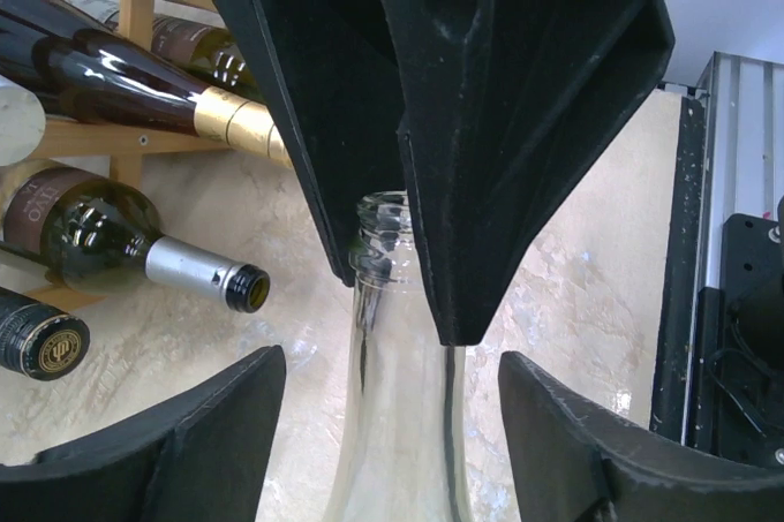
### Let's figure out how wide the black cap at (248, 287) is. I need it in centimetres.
2.8 cm wide.

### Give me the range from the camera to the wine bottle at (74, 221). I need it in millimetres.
Estimated at 288 mm.

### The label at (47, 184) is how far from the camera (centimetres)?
It's about 29.0 cm away.

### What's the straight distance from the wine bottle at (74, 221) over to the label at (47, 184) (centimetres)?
I'd say 2.8 cm.

